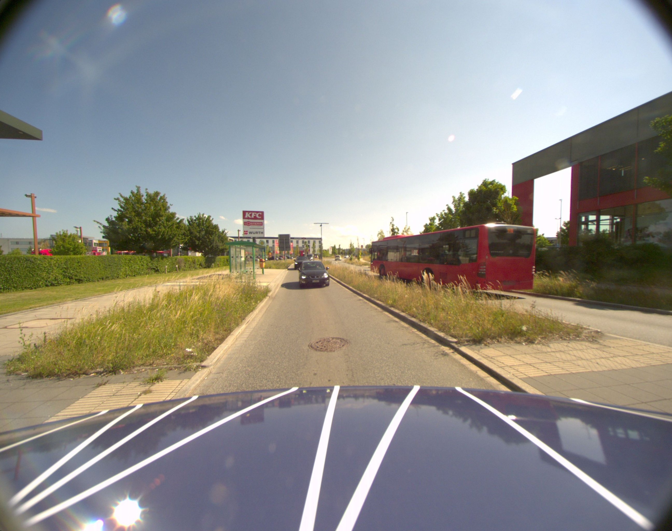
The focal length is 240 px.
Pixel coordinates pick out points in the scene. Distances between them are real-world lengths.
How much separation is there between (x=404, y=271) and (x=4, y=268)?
56.7ft

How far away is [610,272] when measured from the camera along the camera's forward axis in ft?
45.6

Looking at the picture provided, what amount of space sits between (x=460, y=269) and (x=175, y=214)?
20485 millimetres

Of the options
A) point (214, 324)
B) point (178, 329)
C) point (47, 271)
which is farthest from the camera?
point (47, 271)

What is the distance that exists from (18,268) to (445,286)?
1738 cm

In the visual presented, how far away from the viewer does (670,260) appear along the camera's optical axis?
13.6m

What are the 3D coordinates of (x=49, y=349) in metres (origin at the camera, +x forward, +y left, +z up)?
(3.98, 4.86, -1.37)

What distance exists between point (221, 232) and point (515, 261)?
29582 millimetres

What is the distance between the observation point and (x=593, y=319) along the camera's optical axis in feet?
21.1

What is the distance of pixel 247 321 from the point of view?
250 inches

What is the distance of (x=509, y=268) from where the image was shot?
7975 millimetres

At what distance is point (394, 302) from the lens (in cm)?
704

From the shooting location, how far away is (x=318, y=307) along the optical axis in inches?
326

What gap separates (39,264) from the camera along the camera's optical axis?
32.7 feet

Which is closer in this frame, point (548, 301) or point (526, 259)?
point (526, 259)

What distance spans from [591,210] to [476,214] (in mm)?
9657

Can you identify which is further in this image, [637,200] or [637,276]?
[637,200]

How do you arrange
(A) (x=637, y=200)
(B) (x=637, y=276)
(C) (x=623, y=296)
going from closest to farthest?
(C) (x=623, y=296) < (B) (x=637, y=276) < (A) (x=637, y=200)

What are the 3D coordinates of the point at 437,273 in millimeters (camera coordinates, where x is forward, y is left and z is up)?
(11645, -4958, -256)

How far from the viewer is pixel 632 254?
524 inches

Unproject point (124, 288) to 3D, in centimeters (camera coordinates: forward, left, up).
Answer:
(1124, 1014, -98)

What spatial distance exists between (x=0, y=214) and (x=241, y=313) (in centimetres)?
1835

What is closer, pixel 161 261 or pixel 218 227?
pixel 161 261
